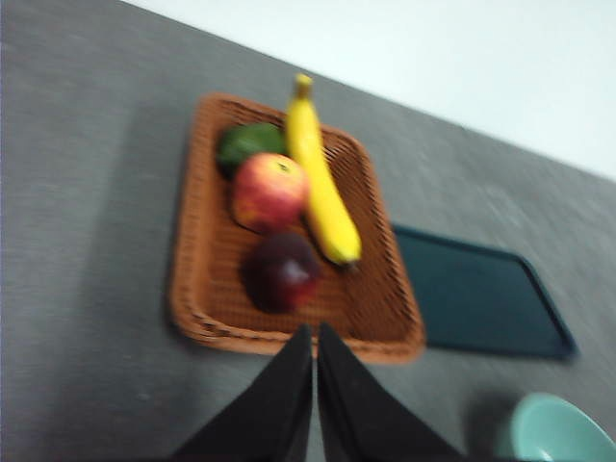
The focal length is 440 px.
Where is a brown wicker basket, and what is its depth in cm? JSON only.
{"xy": [369, 305], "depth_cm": 38.7}
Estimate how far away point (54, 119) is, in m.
0.419
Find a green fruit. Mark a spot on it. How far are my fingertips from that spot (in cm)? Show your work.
Where the fingertips would meet: at (318, 336), depth: about 12.3 cm
Green fruit: at (243, 141), depth: about 41.9 cm
Forward = object depth - fingertip depth = 41.9 - 12.3 = 29.6 cm
Right of the fingertips: about -7.0 cm
Down from the fingertips: about -11.6 cm
Total distance = sqrt(forward^2 + right^2 + down^2) = sqrt(29.6^2 + (-7.0)^2 + (-11.6)^2) = 32.6 cm
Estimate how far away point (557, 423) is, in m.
0.383
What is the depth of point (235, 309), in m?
0.351
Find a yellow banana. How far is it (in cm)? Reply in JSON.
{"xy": [332, 226], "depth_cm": 41.1}
